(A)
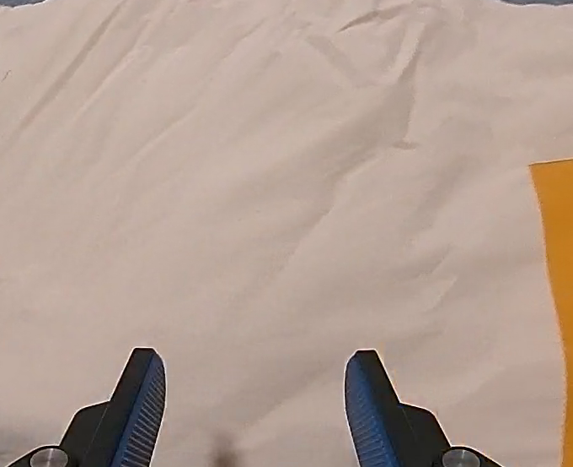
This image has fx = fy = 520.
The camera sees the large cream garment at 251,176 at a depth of 10.9 inches.
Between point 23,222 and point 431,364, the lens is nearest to point 431,364.
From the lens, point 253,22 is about 13.2 inches away.
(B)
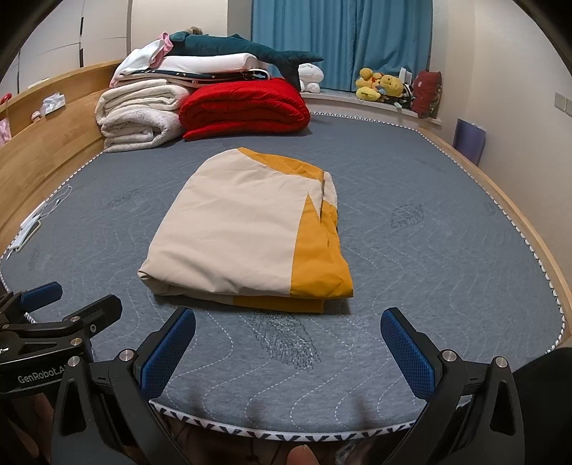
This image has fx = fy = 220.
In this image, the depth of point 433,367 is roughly 2.4 inches.
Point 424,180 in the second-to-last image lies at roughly 11.2 inches from the camera.
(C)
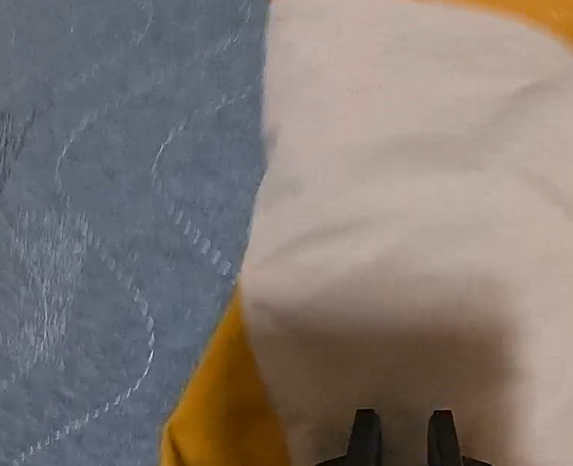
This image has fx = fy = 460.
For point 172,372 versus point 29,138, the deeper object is point 29,138.
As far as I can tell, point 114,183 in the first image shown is 11.1 inches from the camera.
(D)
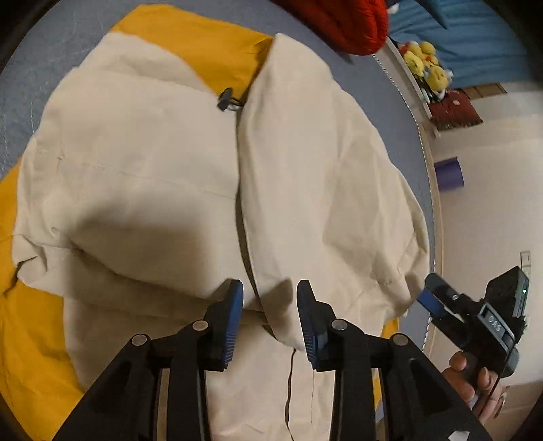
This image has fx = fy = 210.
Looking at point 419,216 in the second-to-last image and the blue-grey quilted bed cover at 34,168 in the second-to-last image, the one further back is the blue-grey quilted bed cover at 34,168 in the second-to-last image.
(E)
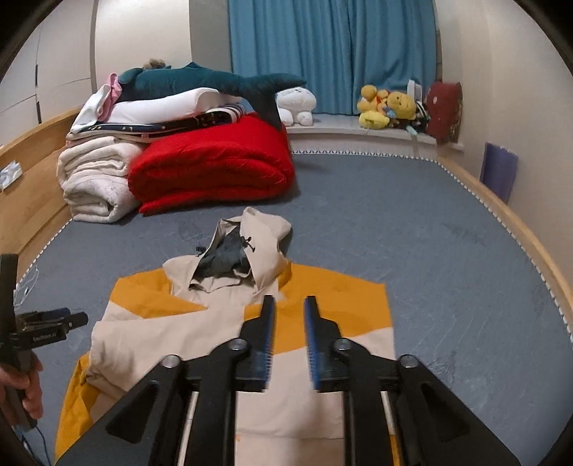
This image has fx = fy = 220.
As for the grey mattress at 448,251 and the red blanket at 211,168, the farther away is the red blanket.
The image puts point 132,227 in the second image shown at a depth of 16.8 inches.
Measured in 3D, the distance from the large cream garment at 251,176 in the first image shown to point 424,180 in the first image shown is 3.8 inches.
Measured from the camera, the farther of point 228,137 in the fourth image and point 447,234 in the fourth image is point 447,234 in the fourth image.
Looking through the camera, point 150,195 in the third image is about 7.1 inches away.
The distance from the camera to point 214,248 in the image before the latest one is 4.7 inches.
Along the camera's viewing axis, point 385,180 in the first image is 11.2 inches out.
